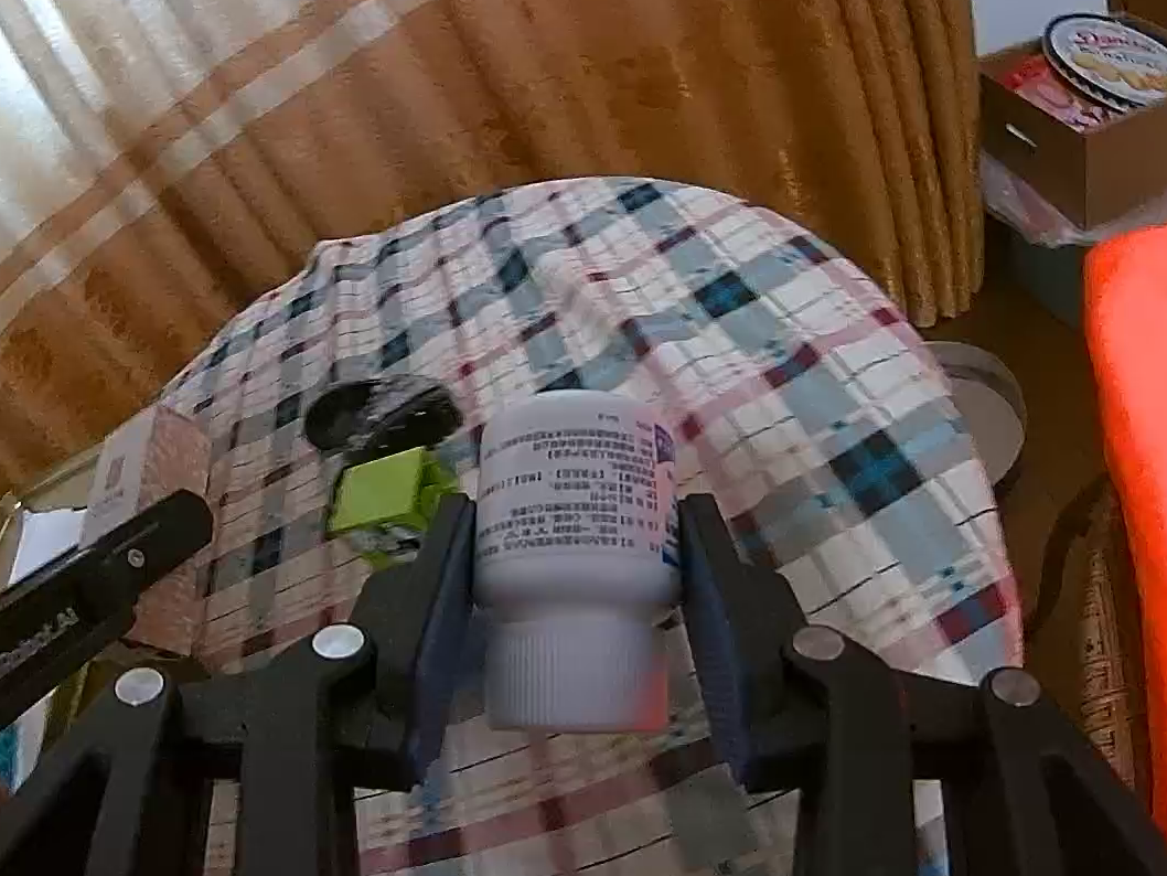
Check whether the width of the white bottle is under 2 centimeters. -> no
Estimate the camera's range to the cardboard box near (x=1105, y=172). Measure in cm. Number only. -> 59.8
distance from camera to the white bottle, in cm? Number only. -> 9.7
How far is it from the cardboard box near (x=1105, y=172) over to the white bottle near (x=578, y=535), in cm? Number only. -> 83.4
